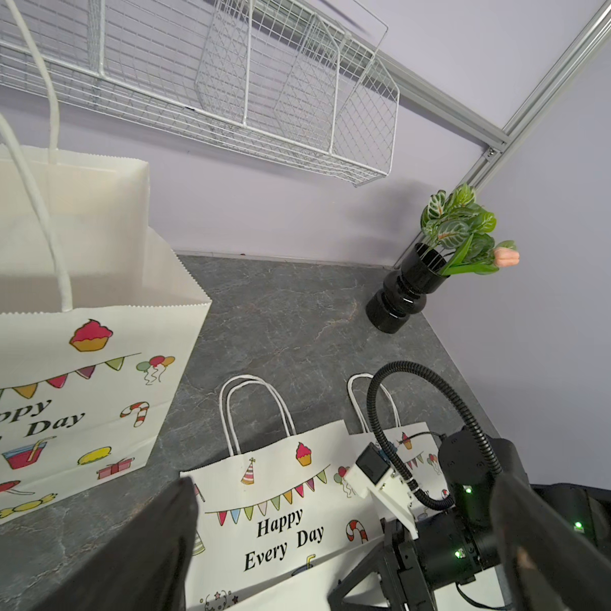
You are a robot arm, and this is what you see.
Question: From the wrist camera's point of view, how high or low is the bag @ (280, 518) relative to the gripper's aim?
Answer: 310mm down

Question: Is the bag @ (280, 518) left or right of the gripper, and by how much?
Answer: 67mm left

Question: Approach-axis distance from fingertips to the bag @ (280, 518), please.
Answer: approx. 191mm

